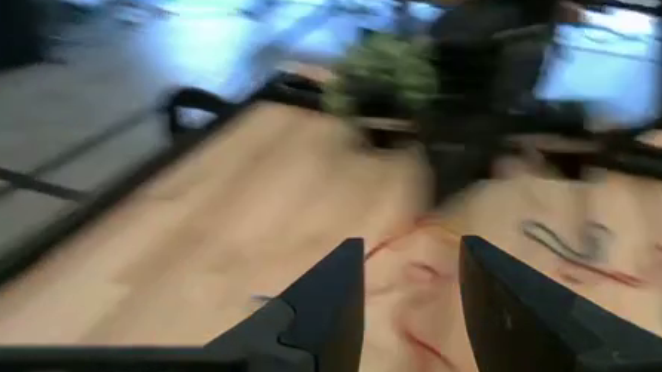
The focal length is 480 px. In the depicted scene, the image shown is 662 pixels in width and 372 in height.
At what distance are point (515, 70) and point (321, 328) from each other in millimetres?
304

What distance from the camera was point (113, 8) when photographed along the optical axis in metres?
4.456

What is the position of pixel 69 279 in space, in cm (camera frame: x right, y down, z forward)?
(-22.1, 7.9, 42.9)

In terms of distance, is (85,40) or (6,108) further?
(85,40)

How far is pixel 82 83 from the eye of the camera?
3.115 metres

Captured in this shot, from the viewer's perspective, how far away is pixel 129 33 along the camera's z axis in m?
3.996

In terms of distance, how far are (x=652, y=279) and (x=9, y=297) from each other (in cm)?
58.6

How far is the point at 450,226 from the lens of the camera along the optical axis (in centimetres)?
52.0

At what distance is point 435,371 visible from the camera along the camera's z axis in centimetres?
36.0

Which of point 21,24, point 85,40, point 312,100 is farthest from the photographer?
point 85,40

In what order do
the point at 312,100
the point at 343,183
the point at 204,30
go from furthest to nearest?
the point at 204,30 > the point at 312,100 > the point at 343,183

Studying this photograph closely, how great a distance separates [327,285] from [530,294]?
1.30 inches

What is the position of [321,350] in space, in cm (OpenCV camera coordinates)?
(-0.1, 2.1, 6.1)

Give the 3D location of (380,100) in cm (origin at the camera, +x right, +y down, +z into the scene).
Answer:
(6.1, -10.4, 57.6)

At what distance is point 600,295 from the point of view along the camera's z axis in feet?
1.427

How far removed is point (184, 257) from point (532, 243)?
13.90 inches

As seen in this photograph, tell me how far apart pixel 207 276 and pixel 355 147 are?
0.298m

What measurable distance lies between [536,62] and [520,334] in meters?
0.297

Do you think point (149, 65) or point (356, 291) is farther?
point (149, 65)

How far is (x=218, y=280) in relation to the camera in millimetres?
435

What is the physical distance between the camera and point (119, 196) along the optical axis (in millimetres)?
526

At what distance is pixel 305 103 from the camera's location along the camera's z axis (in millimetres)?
771

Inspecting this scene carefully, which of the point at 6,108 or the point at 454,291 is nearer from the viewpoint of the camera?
the point at 454,291
